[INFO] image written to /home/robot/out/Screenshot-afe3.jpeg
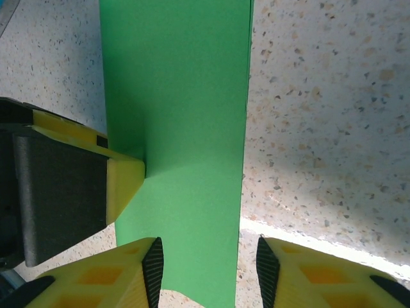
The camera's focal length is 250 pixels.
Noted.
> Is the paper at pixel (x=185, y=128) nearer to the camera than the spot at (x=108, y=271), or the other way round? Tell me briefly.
Looks like the spot at (x=108, y=271).
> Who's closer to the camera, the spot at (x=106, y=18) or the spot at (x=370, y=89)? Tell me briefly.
The spot at (x=370, y=89) is the nearer one.
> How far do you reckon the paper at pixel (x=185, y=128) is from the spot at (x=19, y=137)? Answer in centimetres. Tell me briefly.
~7.8 cm
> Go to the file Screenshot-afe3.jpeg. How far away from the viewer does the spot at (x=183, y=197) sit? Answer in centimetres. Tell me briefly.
15.6 cm from the camera.
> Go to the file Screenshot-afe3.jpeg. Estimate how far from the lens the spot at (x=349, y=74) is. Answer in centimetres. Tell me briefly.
The camera is 9.6 cm from the spot at (x=349, y=74).
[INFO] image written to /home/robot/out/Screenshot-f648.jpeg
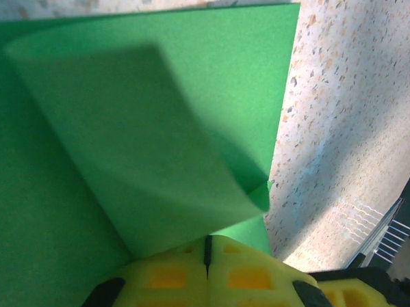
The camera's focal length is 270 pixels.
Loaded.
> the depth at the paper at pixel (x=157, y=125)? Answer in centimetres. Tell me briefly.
Roughly 6.2 cm from the viewpoint.
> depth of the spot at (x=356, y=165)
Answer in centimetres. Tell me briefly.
That's 19.7 cm.
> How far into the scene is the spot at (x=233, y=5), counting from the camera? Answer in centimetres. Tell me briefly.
Its depth is about 6.1 cm.
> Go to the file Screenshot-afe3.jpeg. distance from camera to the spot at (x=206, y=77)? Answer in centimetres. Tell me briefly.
Somewhere near 13.2 cm.
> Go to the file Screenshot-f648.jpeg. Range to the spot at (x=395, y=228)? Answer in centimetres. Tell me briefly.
It's roughly 62.2 cm from the lens.
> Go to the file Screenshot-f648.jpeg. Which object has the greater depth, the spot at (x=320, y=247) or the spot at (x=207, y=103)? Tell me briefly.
Probably the spot at (x=320, y=247).
